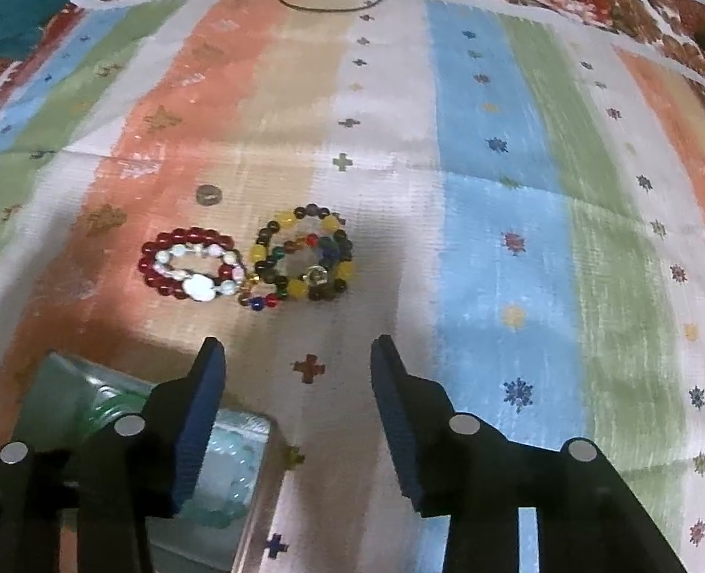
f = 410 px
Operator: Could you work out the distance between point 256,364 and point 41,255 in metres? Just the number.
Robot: 0.214
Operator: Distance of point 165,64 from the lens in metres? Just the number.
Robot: 0.401
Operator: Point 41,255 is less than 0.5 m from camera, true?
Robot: Yep.
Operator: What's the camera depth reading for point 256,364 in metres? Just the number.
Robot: 0.251
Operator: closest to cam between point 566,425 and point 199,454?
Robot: point 199,454
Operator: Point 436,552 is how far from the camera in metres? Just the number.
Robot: 0.194
